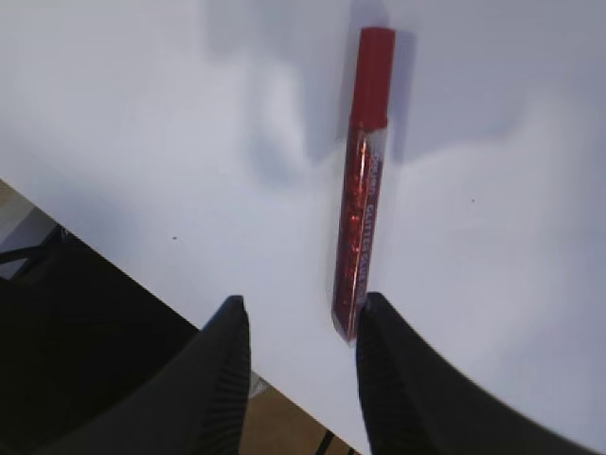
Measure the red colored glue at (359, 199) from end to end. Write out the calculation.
Physical size ≈ 13.1 cm
Edges: (345, 339), (378, 27)
Size in pixels = sqrt((378 - 345)^2 + (339 - 27)^2) = 314 px
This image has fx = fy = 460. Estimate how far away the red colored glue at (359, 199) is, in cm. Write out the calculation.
Distance = focal length * physical size / size in pixels = 460 * 13.1 / 314 = 19.2 cm
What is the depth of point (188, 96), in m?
0.189
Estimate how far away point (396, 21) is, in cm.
16.6
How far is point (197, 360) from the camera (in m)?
0.085
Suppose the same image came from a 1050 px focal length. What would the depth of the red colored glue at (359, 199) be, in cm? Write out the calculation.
Distance = focal length * physical size / size in pixels = 1050 * 13.1 / 314 = 43.8 cm
